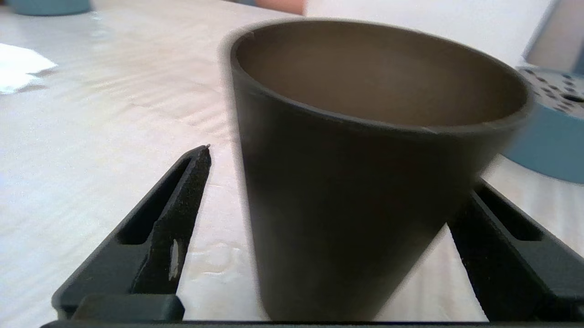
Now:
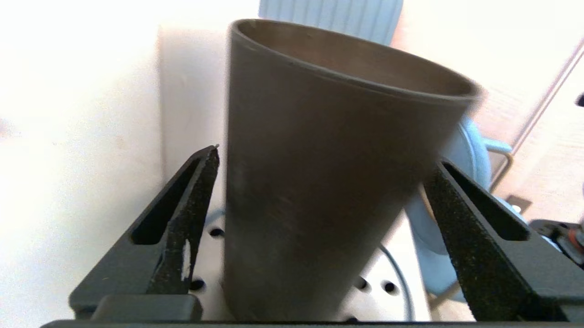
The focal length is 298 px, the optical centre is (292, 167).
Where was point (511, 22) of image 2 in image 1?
out of view
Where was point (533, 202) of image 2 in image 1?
out of view
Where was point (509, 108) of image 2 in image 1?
out of view
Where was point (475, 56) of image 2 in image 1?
out of view
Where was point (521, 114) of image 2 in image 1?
out of view
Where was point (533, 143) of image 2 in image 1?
out of view
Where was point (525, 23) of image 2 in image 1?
out of view
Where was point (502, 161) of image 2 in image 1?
out of view
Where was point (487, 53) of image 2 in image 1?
out of view
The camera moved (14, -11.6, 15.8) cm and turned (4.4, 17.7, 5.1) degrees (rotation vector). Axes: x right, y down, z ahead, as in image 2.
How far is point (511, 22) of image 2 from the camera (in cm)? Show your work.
Match in image 1: out of view, so can't triangulate
Estimated depth ≈ 97.1 cm
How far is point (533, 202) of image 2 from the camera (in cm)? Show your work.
Match in image 1: out of view, so can't triangulate
Estimated depth ≈ 130.5 cm
